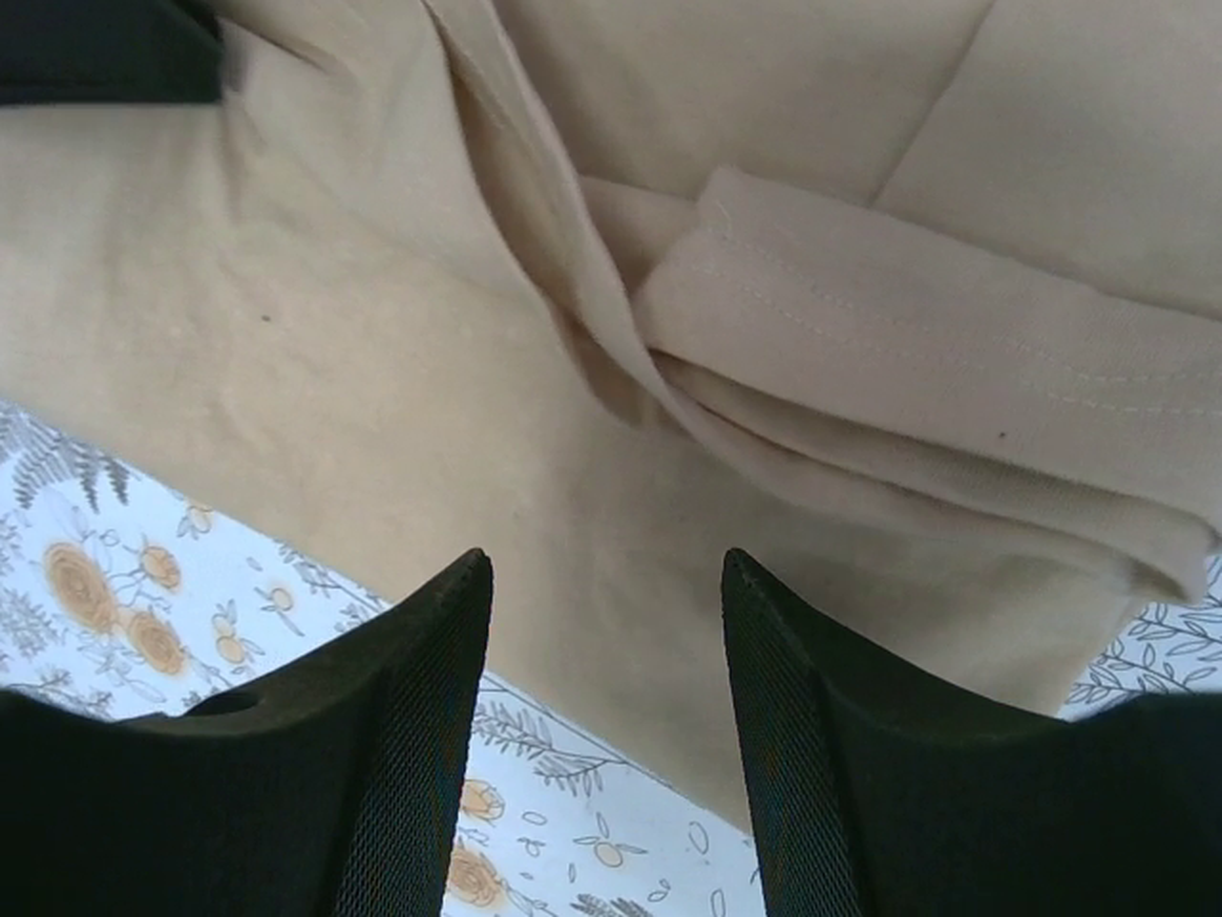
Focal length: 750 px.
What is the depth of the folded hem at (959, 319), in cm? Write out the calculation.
Actual size ≈ 3.2 cm
Opposite edges: (921, 440), (982, 251)
Apparent size = √((982 - 921)² + (440 - 251)²) = 199 px
Depth = focal length · actual size / apparent size = 750 · 3.2 / 199 = 12.1 cm
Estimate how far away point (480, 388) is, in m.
0.183
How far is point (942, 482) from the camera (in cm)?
13.2
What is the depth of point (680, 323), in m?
0.135
